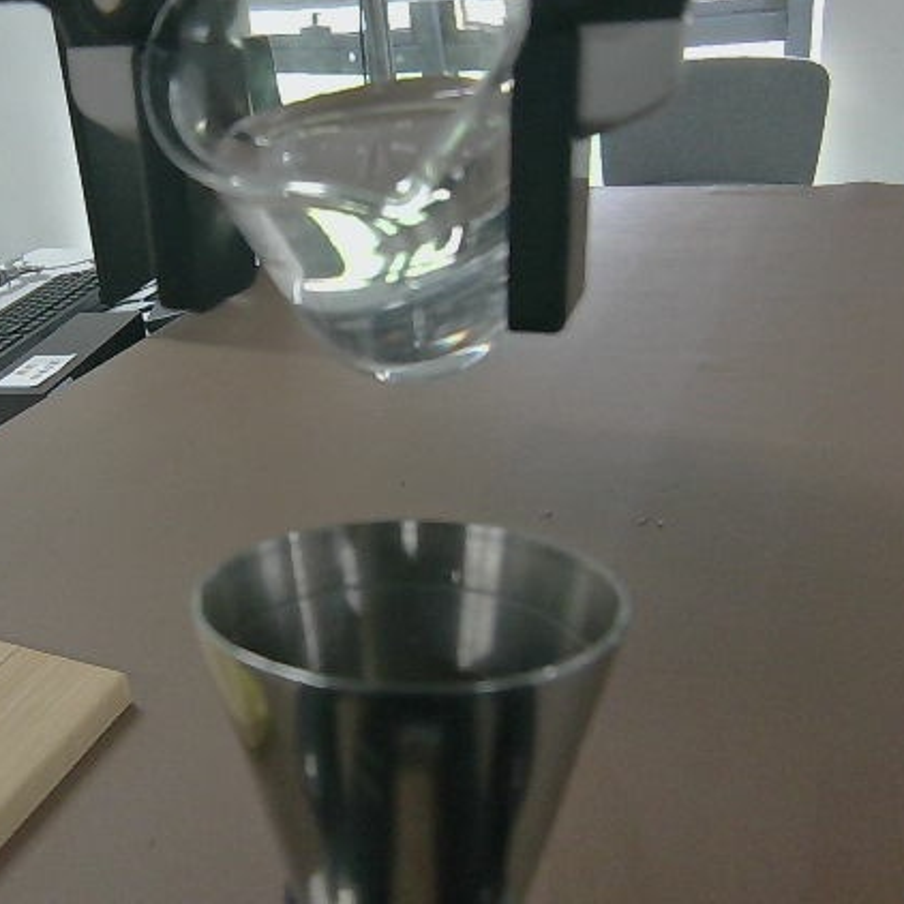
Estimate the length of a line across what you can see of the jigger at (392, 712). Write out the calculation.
Real span: about 7.1 cm
Edge pixels: (230, 712), (590, 712)
Apparent span = 590 - 230 = 360 px
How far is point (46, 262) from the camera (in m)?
1.63
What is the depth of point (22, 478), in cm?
69.2
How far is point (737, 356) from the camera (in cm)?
74.1
